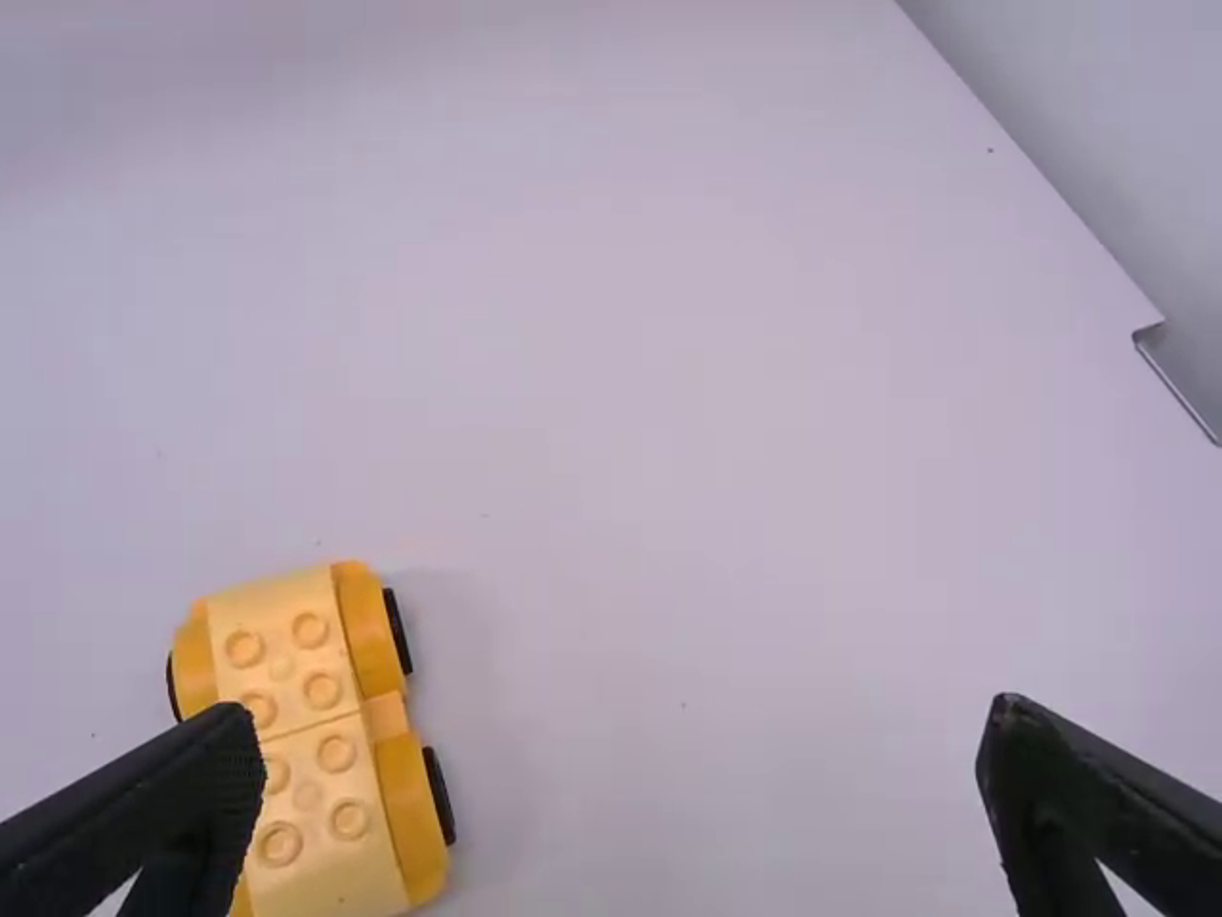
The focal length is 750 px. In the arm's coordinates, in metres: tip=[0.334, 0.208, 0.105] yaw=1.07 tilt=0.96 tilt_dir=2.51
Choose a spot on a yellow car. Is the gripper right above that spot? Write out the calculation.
Yellow car: pixel (354, 831)
Going straight down, the gripper lands at: (535, 817)
Error right in the picture ≈ -0.046 m
Error up in the picture ≈ -0.006 m
Picture right, in the arm's axes = (cos(yaw), sin(yaw)) = (cos(1.07), sin(1.07)) = (0.480, 0.877)
Picture up, in the arm's axes = (-sin(yaw), cos(yaw)) = (-0.877, 0.480)
Move = error right × picture right + error up × picture up = -0.046 × (0.480, 0.877) + (-0.006) × (-0.877, 0.480) = (-0.017, -0.043) m
Goal = tip + move = (0.334, 0.208) + (-0.017, -0.043) = (0.317, 0.165) m
Distance to move = √((-0.017)² + (-0.043)²) = 0.046 m
Lined up (within 0.02 m)? 0.046 ≥ 0.02, so no
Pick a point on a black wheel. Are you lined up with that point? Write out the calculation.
Black wheel: pixel (430, 755)
Going straight down, the gripper lands at: (535, 817)
Error right in the picture ≈ -0.031 m
Error up in the picture ≈ 0.014 m
Picture right, in the arm's axes = (cos(yaw), sin(yaw)) = (cos(1.07), sin(1.07)) = (0.480, 0.877)
Picture up, in the arm's axes = (-sin(yaw), cos(yaw)) = (-0.877, 0.480)
Move = error right × picture right + error up × picture up = -0.031 × (0.480, 0.877) + 0.014 × (-0.877, 0.480) = (-0.027, -0.020) m
Goal = tip + move = (0.334, 0.208) + (-0.027, -0.020) = (0.307, 0.188) m
Distance to move = √((-0.027)² + (-0.020)²) = 0.034 m
Lined up (within 0.02 m)? 0.034 ≥ 0.02, so no
